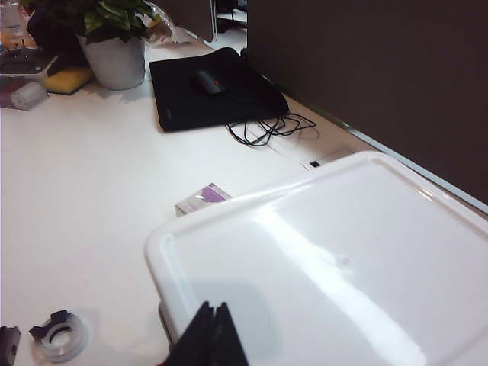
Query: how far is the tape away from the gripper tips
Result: 383 millimeters
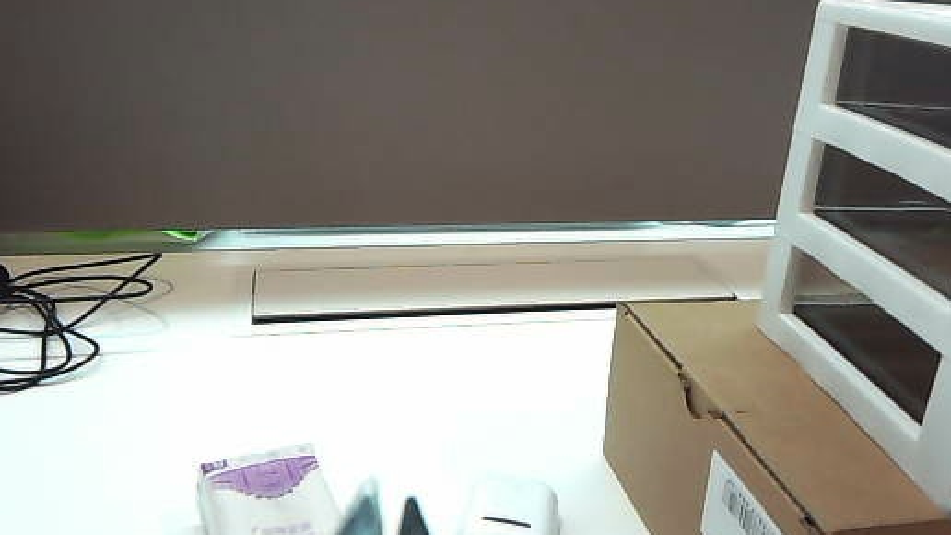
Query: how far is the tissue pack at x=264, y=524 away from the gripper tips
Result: 279 millimeters
